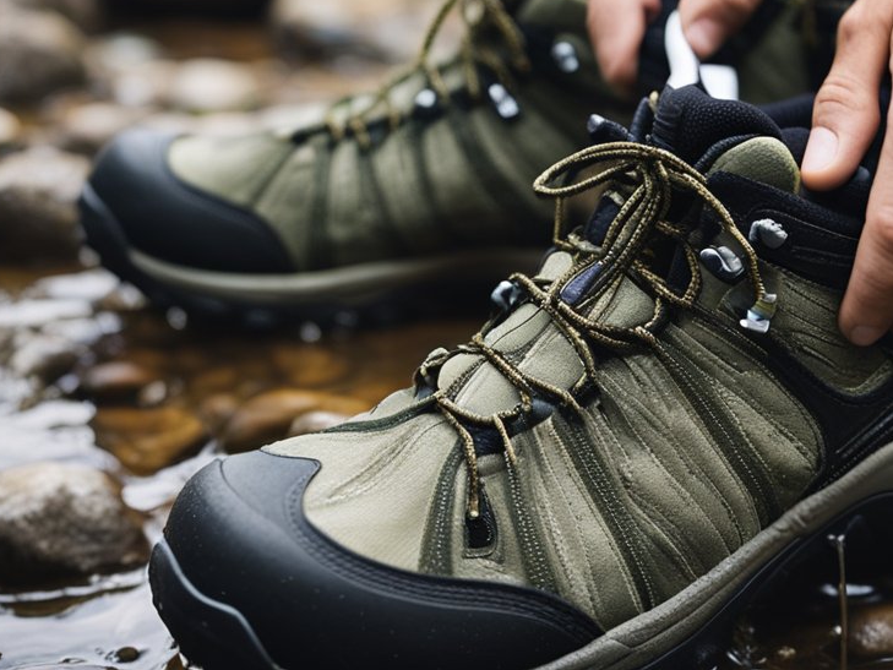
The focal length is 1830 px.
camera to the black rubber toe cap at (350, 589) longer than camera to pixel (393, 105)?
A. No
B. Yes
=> A
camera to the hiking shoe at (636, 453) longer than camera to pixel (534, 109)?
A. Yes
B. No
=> B
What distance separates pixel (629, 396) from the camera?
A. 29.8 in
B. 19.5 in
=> B
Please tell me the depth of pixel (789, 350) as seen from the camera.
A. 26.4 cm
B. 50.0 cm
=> B
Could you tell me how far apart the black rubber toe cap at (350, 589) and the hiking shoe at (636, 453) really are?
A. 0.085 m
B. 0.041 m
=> A
